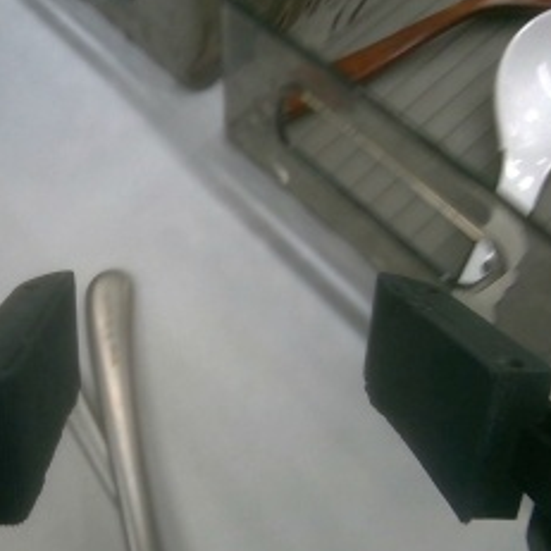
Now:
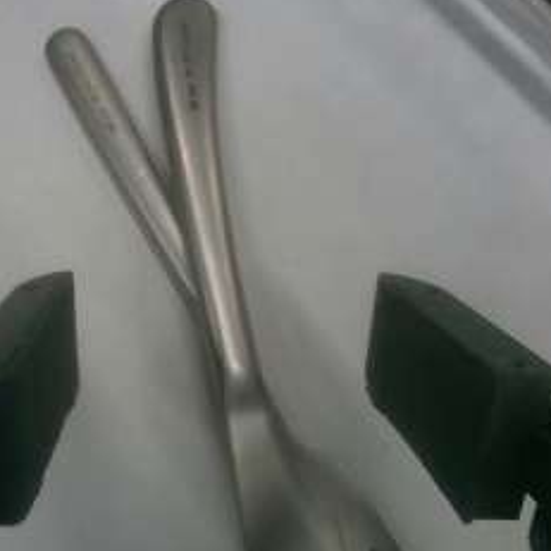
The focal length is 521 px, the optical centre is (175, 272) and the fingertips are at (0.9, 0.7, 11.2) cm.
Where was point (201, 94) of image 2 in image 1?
[120, 351]
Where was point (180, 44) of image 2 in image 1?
[104, 312]
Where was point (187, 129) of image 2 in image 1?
[112, 376]
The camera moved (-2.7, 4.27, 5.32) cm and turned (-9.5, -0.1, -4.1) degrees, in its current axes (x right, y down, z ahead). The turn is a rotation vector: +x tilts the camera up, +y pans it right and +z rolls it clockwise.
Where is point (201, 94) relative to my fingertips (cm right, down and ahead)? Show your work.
In image 1: (120, 351)
Lens distortion: small
With the camera's turn undone = (120, 351) rotated by (9.5, 0.1, 4.1) degrees = (119, 260)
Parallax in y = 260 - 94 = 166 px
Pixels from centre = 260 - 272 = -12 px
Depth = (focal length · move down - pixels from centre · move ahead) / parallax = (521 · 4.27 - (-12) · 5.32) / 166 = (2224.67 - (-63.84)) / 166 = 2288.51 / 166 = 13.8 cm
Right of the camera = (x - centre x) · depth / focal length = (201 - 175) · 13.8 / 521 = 0.7 cm
Down from the camera = (y - centre y) · depth / focal length = (94 - 272) · 13.8 / 521 = -4.7 cm
From the fingertips = (right, down, depth) - fingertips = (0.7, -4.7, 13.8) - (0.9, 0.7, 11.2) = (-0.2, -5.4, 2.6) cm
Is that point where the fingertips would close? no
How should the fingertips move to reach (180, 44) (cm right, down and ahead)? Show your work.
In image 1: (104, 312)
Lens distortion: small
With the camera's turn undone = (104, 312) rotated by (9.5, 0.1, 4.1) degrees = (105, 220)
Parallax in y = 220 - 44 = 176 px
Pixels from centre = 220 - 272 = -52 px
Depth = (focal length · move down - pixels from centre · move ahead) / parallax = (521 · 4.27 - (-52) · 5.32) / 176 = (2224.67 - (-276.64)) / 176 = 2501.31 / 176 = 14.2 cm
Right of the camera = (x - centre x) · depth / focal length = (180 - 175) · 14.2 / 521 = 0.1 cm
Down from the camera = (y - centre y) · depth / focal length = (44 - 272) · 14.2 / 521 = -6.2 cm
From the fingertips = (right, down, depth) - fingertips = (0.1, -6.2, 14.2) - (0.9, 0.7, 11.2) = (-0.8, -6.9, 3.0) cm
Is that point where the fingertips would close? no
